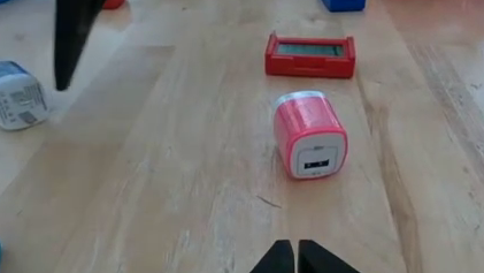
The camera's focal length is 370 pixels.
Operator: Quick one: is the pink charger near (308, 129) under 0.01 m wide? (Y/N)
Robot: N
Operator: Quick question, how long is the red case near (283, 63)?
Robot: Approximately 0.06 m
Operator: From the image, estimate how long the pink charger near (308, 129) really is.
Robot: Approximately 0.04 m
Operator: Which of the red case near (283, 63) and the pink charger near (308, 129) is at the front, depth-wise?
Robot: The pink charger
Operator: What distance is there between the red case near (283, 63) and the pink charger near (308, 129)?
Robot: Approximately 0.11 m
